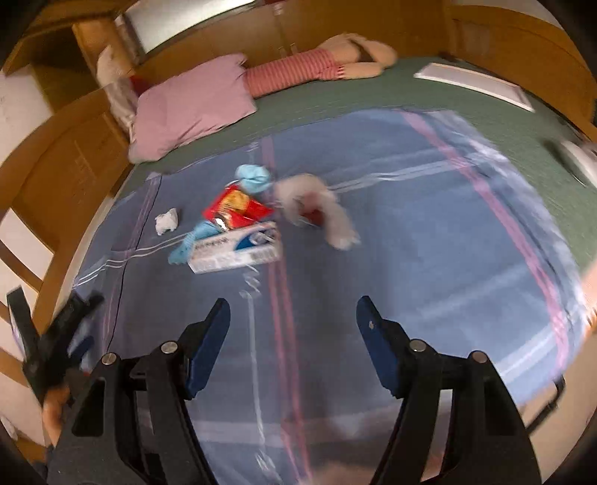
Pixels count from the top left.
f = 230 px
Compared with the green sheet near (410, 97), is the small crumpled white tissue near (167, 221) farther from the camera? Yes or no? no
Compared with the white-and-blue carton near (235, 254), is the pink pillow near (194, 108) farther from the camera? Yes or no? yes
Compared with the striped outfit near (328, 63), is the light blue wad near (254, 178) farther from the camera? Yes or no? no
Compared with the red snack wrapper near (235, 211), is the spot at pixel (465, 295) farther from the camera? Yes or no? no
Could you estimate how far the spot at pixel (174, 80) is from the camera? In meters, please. 0.74
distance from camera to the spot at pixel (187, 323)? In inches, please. 11
